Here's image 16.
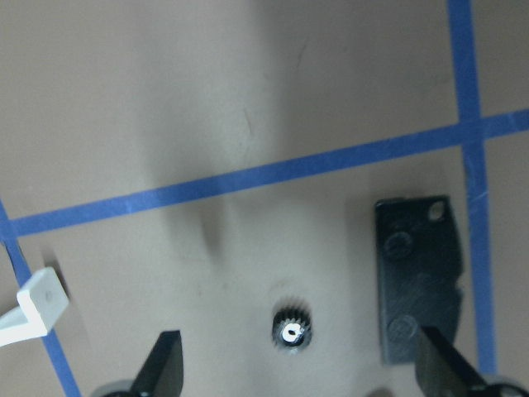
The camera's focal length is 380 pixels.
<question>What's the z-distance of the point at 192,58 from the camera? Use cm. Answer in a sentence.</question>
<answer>Along the camera's viewing axis, the point at 192,58 is 17.6 centimeters out.</answer>
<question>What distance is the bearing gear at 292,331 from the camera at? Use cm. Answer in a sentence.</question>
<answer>The bearing gear at 292,331 appears at a camera distance of 20.6 centimeters.</answer>
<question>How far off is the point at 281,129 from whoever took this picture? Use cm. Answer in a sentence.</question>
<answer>Along the camera's viewing axis, the point at 281,129 is 18.3 centimeters out.</answer>
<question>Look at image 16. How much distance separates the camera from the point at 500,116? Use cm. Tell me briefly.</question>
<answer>The depth of the point at 500,116 is 17.6 centimeters.</answer>
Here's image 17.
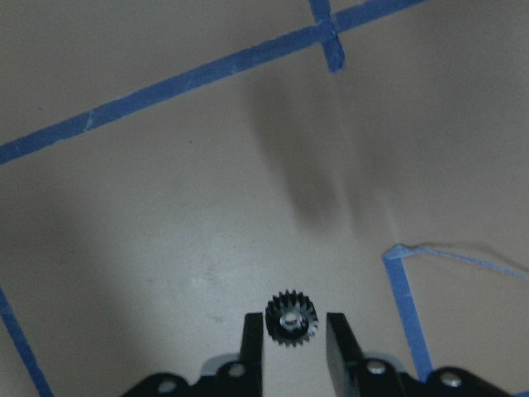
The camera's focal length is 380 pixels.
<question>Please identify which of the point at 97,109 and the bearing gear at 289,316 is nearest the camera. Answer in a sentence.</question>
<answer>Comparing the point at 97,109 with the bearing gear at 289,316, the nearer to the camera is the bearing gear at 289,316.</answer>
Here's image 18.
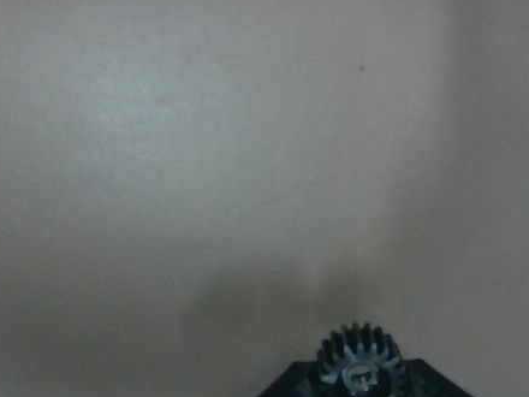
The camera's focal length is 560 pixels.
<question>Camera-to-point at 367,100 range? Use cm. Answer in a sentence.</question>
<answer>Along the camera's viewing axis, the point at 367,100 is 13.9 centimeters out.</answer>
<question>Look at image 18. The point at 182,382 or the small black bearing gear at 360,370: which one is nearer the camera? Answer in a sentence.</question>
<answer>Between the point at 182,382 and the small black bearing gear at 360,370, the lens is nearest to the small black bearing gear at 360,370.</answer>
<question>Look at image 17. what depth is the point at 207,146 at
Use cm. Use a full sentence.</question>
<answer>The camera's distance to the point at 207,146 comes out to 21.4 centimeters.</answer>
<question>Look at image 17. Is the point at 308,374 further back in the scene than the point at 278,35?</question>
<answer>Yep</answer>
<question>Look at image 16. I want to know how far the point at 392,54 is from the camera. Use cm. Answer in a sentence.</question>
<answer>The point at 392,54 appears at a camera distance of 17.1 centimeters.</answer>
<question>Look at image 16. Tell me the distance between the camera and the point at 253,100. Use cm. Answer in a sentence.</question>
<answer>Along the camera's viewing axis, the point at 253,100 is 18.0 centimeters out.</answer>
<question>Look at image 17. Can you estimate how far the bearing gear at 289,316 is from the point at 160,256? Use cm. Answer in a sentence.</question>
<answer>The straight-line distance between the point at 160,256 and the bearing gear at 289,316 is 9.1 centimeters.</answer>
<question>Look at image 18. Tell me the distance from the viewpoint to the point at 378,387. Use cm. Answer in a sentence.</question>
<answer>From the lens, the point at 378,387 is about 13.3 centimeters away.</answer>
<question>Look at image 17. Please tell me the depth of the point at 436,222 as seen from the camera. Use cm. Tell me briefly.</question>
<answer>The point at 436,222 sits 21.4 centimeters from the camera.</answer>
